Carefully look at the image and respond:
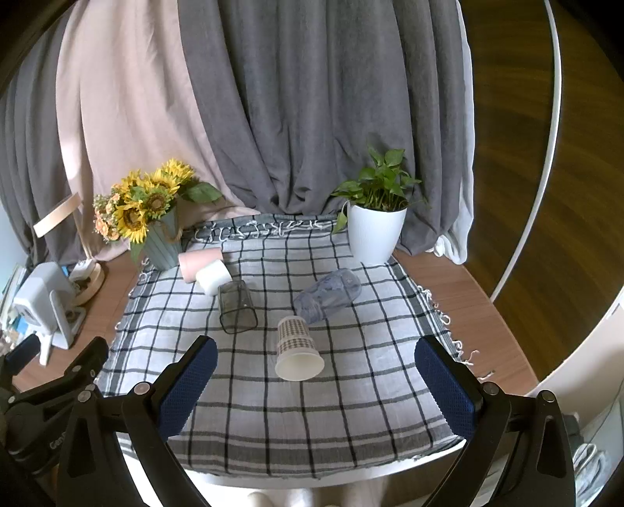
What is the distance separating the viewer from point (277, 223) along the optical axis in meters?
0.681

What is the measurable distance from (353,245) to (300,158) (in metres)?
0.257

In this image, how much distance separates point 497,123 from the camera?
348 mm

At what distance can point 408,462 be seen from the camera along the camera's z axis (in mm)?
246

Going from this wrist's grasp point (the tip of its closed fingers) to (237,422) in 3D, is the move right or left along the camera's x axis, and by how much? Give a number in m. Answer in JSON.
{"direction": "left", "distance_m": 0.118}

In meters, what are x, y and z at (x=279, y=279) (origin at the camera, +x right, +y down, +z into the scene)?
(-0.083, 0.026, 0.542)

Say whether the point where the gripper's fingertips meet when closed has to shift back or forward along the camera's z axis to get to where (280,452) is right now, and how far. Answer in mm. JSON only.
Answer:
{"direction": "forward", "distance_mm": 131}

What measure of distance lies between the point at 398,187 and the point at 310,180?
22.8 centimetres

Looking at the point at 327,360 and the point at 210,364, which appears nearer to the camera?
the point at 210,364

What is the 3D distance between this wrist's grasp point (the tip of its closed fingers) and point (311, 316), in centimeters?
28.9

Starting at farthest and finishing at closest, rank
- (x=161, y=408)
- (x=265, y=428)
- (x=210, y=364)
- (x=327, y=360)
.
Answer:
(x=327, y=360), (x=265, y=428), (x=210, y=364), (x=161, y=408)

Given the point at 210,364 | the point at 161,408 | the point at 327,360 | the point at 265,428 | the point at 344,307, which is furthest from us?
the point at 344,307

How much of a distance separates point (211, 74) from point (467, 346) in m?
0.812

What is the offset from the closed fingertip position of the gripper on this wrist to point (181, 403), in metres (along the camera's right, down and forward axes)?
(-0.051, 0.014, -0.060)

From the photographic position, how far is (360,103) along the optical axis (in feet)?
1.533

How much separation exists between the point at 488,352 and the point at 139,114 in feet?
3.278

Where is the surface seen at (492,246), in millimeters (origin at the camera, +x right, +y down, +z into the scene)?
(428, -53, 467)

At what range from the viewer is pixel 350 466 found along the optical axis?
9.62 inches

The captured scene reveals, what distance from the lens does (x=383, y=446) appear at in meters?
0.264

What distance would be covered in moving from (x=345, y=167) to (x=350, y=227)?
205 millimetres

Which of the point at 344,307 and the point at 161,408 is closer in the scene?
the point at 161,408

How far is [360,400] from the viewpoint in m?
0.326

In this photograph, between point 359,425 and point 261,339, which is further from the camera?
point 261,339

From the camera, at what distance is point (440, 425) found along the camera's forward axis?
27.6cm

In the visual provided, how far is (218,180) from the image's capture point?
2.096ft

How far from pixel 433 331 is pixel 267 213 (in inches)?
21.21

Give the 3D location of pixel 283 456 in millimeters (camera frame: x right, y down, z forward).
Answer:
(-44, 261, 256)
